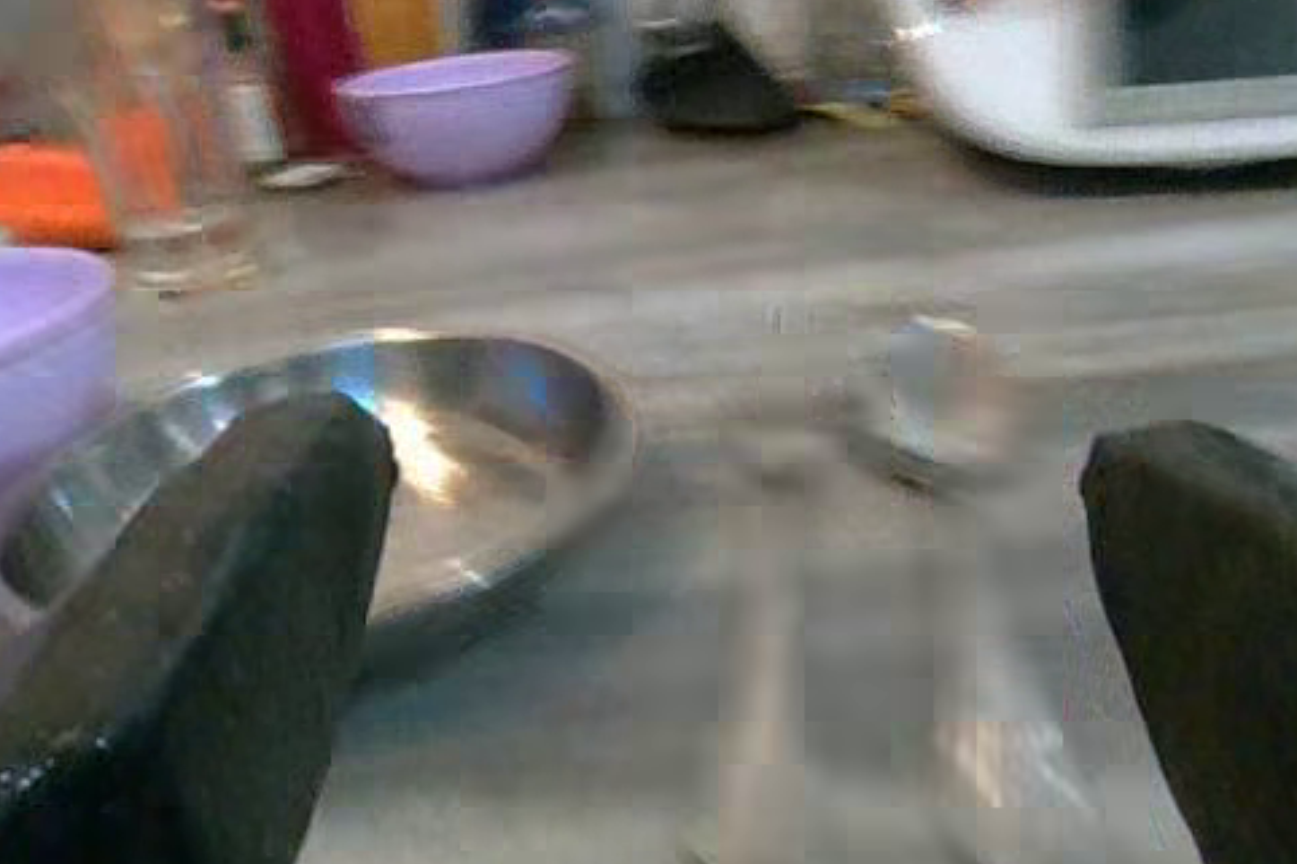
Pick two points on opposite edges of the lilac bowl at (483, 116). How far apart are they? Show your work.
Real size ≈ 12.7 cm
Endpoints: (359, 137), (568, 102)
Apparent size = sqrt((568 - 359)^2 + (137 - 102)^2) = 212 px
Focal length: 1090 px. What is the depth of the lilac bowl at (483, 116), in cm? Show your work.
Distance from the camera = focal length * real size / apparent size = 1090 * 12.7 / 212 = 65.3 cm
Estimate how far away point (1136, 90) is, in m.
0.48
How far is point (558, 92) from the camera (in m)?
0.66
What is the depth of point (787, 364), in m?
0.36
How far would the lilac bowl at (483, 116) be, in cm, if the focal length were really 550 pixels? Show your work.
Distance from the camera = focal length * real size / apparent size = 550 * 12.7 / 212 = 32.9 cm
